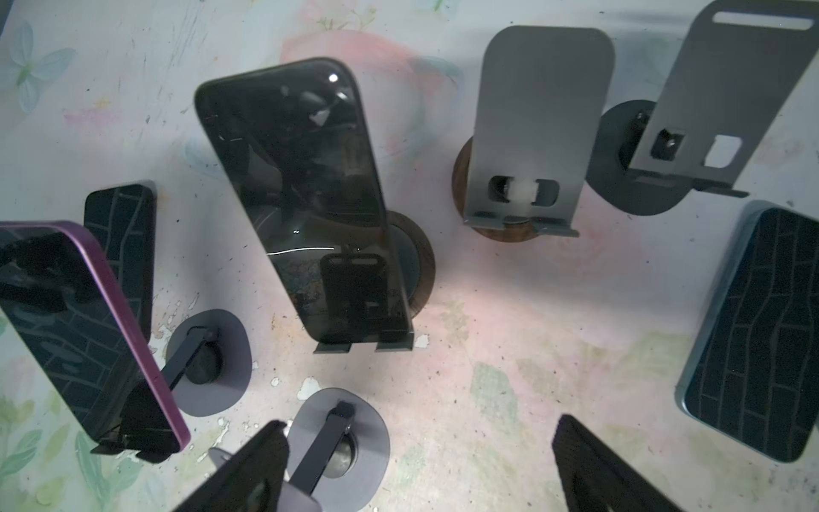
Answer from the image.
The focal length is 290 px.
Q: If someone viewed this photo upside down, would the black phone seen at 302,199 look higher than the blue-edged phone seen at 753,336 to them?
A: No.
Q: Is this statement false or true: the black phone seen at 302,199 is not to the right of the blue-edged phone seen at 753,336?
A: True.
Q: If this photo were flipped upside down, would the blue-edged phone seen at 753,336 appear below the black phone seen at 302,199?
A: No.
Q: A tray lid slides in from the camera's right side. Which is hidden first: the black phone seen at 302,199 or the blue-edged phone seen at 753,336?
A: The blue-edged phone.
